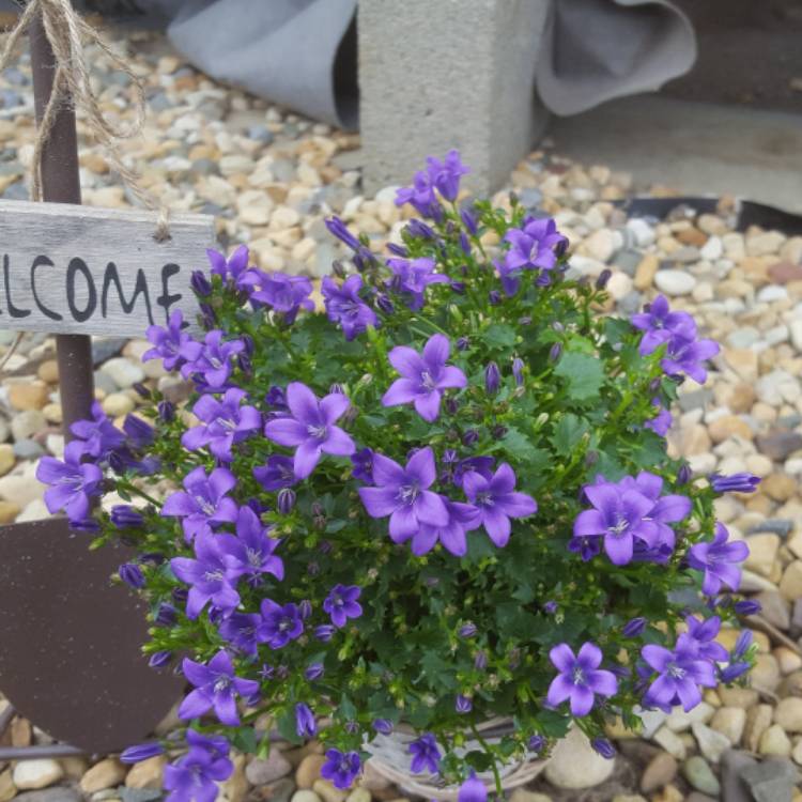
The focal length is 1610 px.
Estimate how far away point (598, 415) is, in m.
0.613
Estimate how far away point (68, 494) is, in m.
0.592
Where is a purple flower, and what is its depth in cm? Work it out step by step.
Pixel: (311, 428)
Opposite edges: (304, 384), (313, 469)
Span in pixels = √((313 - 304)² + (469 - 384)²) = 85 px
Physical span ≈ 2.8 cm
Depth = focal length · physical span / span in pixels = 1610 · 2.8 / 85 = 53.0 cm
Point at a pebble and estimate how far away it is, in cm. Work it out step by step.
Pixel: (576, 764)
Opposite edges: (549, 759), (614, 768)
Span in pixels = √((614 - 549)² + (768 - 759)²) = 66 px
Physical span ≈ 2.9 cm
Depth = focal length · physical span / span in pixels = 1610 · 2.9 / 66 = 70.7 cm
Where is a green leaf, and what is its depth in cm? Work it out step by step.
Pixel: (581, 375)
Opposite edges: (566, 354), (596, 396)
Span in pixels = √((596 - 566)² + (396 - 354)²) = 52 px
Physical span ≈ 1.9 cm
Depth = focal length · physical span / span in pixels = 1610 · 1.9 / 52 = 58.8 cm
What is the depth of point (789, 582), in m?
0.821
